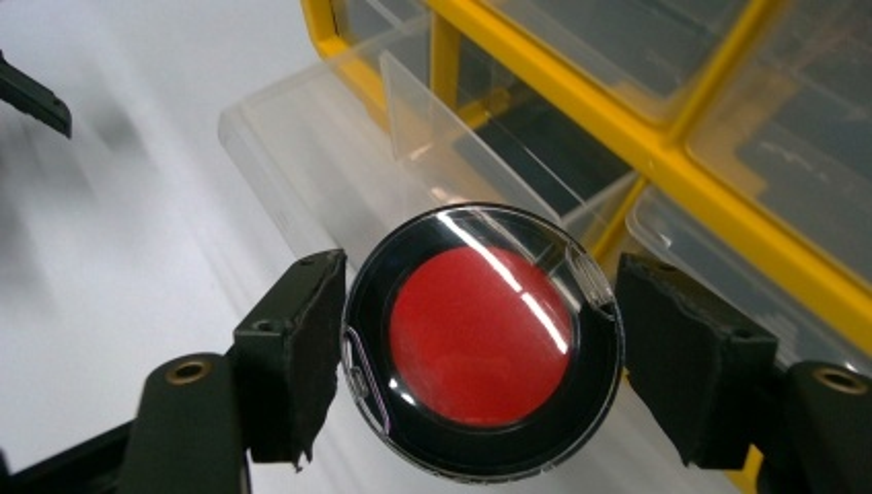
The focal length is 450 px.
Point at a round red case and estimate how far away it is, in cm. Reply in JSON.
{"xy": [482, 340], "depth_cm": 8.1}
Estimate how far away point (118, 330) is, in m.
0.235
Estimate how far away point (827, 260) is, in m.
0.122
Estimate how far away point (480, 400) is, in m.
0.077
